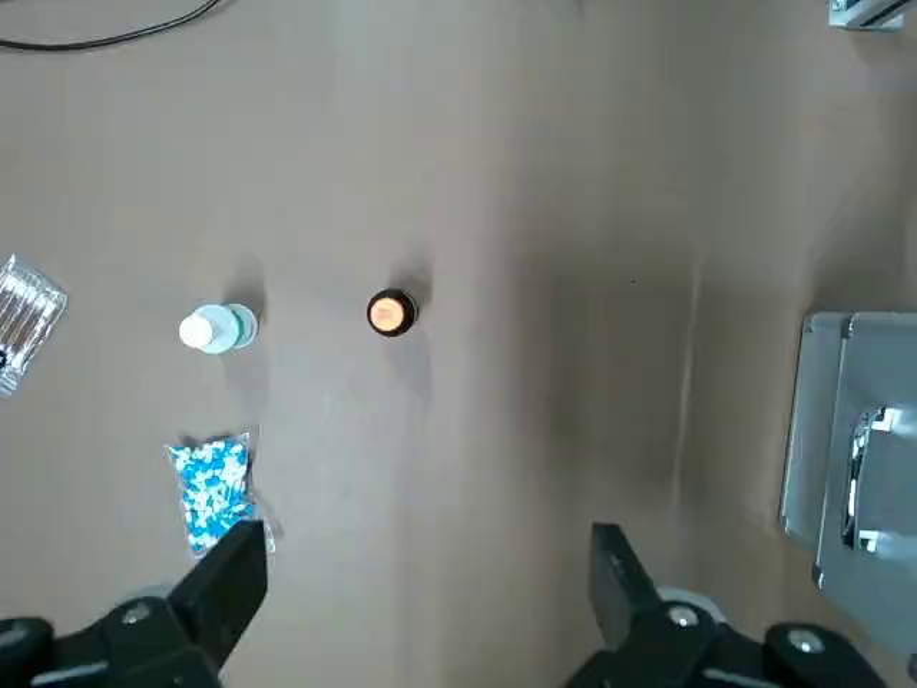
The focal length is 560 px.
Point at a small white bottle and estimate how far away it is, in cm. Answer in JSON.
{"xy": [215, 330], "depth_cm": 50.0}
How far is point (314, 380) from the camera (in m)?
0.595
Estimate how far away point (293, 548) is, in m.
0.611
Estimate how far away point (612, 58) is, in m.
0.573
